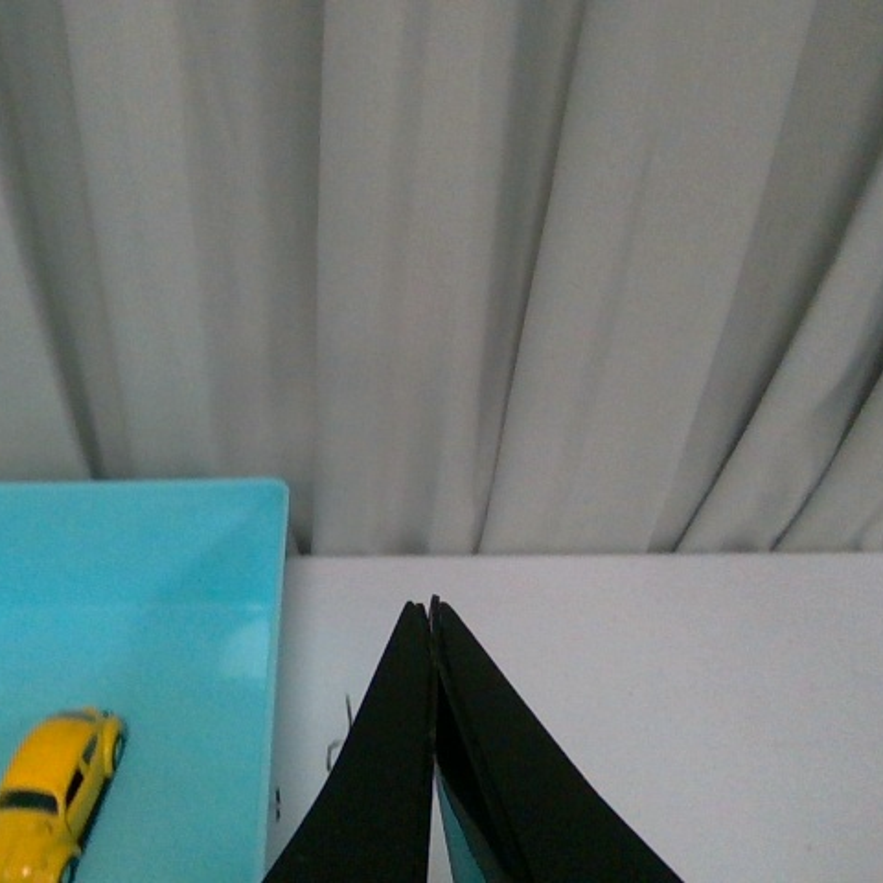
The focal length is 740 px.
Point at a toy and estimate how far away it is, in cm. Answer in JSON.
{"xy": [59, 771], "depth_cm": 36.1}
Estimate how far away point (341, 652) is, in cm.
48.9
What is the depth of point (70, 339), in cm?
46.3
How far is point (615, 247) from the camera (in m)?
0.407
